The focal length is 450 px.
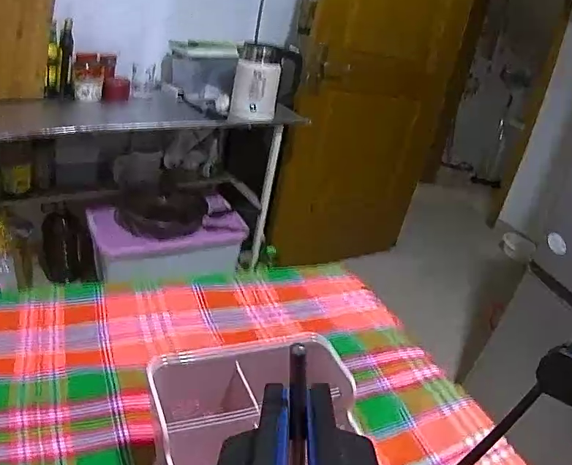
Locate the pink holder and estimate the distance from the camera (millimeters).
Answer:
(189, 398), 333 millimeters

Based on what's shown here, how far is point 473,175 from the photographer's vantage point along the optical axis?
12.407 feet

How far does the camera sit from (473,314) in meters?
2.01

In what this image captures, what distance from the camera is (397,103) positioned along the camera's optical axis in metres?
1.83

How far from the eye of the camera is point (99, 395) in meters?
0.41

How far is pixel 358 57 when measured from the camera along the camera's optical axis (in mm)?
1596

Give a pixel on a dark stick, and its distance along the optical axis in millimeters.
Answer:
(299, 411), 108 millimeters

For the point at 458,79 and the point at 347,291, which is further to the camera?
the point at 458,79

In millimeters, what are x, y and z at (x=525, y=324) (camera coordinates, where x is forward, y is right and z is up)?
(1146, 691, -254)

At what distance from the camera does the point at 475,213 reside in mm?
3194

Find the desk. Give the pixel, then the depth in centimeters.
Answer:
[12,427], 34.9 centimeters

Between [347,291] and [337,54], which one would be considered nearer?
[347,291]

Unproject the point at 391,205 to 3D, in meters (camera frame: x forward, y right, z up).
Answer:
(2.174, 0.518, 0.140)

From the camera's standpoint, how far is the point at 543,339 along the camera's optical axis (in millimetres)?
1091

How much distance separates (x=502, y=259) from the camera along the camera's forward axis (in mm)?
2609

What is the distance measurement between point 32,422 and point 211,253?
117.6 centimetres

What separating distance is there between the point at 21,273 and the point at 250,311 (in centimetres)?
125.8

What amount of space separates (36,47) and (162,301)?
116.2 cm

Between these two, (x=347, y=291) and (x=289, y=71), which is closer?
(x=347, y=291)

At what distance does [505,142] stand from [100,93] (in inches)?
139.77
